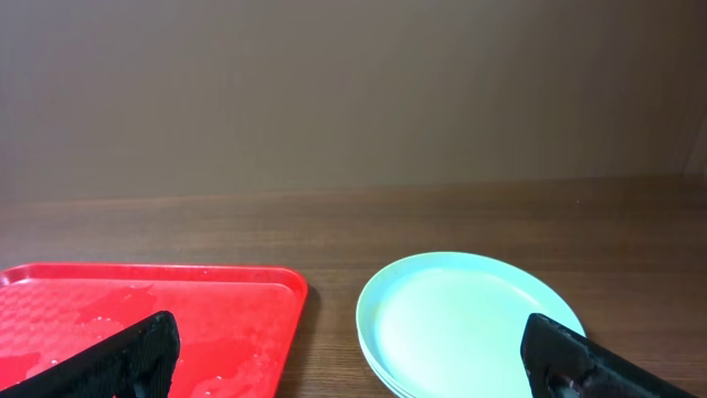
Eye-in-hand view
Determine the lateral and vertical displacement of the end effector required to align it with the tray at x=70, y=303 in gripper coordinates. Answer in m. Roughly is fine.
left: 0.31; down: 0.20
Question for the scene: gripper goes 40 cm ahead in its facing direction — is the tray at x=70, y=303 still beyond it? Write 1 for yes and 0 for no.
0
